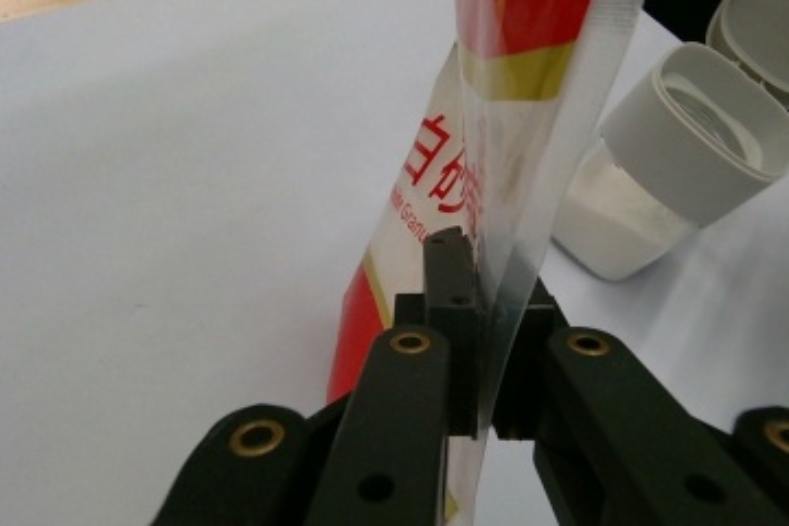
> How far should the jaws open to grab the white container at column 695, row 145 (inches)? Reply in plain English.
The width across the white container at column 695, row 145 works out to 2.7 inches.
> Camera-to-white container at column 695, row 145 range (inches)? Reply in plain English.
From where the picture was taken, the white container at column 695, row 145 is about 7.7 inches away.
